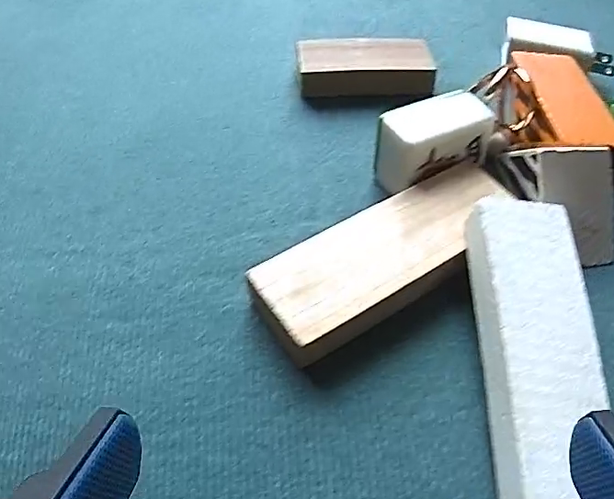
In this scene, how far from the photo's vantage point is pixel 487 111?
0.612ft

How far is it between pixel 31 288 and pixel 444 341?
5.31 inches

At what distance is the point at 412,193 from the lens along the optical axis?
0.18 meters

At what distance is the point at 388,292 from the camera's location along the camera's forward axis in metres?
0.16

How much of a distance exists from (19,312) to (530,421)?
0.16m

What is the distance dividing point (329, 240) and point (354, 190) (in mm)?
39

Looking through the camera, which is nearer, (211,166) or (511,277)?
(511,277)

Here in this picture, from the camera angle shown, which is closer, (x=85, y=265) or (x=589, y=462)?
(x=589, y=462)

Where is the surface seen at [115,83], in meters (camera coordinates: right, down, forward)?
(-0.092, -0.078, 0.250)

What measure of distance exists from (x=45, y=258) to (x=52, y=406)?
0.186 feet

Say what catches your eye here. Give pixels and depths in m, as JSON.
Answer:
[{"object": "long white foam block", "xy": [536, 357], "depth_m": 0.134}, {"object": "green felt-covered table", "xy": [76, 201], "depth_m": 0.199}, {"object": "white plug adapter", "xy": [550, 40], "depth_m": 0.235}, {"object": "white mahjong tile", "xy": [435, 141], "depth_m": 0.180}, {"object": "dark wooden block", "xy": [366, 68], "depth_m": 0.228}, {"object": "pale wooden plank", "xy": [352, 275], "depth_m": 0.160}]

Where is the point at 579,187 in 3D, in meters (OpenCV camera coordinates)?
(0.092, -0.021, 0.175)

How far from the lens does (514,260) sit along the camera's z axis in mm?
148

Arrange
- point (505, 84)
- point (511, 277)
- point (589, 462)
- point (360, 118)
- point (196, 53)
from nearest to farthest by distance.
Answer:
point (589, 462) < point (511, 277) < point (505, 84) < point (360, 118) < point (196, 53)

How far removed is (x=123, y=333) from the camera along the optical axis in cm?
16.4

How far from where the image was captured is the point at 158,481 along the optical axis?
135 millimetres

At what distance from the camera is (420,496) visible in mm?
132

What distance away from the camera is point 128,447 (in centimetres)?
11.1
